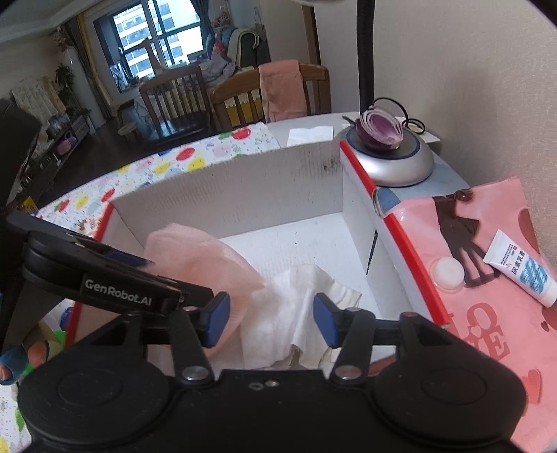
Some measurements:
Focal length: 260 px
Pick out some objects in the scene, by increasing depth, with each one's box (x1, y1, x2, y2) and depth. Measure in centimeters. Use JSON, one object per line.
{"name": "pink plastic bag", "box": [144, 224, 265, 358], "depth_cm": 20.3}
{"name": "white round cap", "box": [431, 257, 465, 291], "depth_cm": 22.0}
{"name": "white cardboard box", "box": [75, 140, 437, 339], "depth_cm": 30.5}
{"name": "cut red onion", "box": [357, 106, 403, 149], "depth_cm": 32.0}
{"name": "white tissue", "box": [287, 126, 334, 147], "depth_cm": 46.0}
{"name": "wooden chair", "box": [211, 63, 331, 131], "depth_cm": 80.8}
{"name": "pink towel", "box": [259, 60, 308, 122], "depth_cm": 84.5}
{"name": "wooden chair", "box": [139, 65, 215, 146], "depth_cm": 149.9}

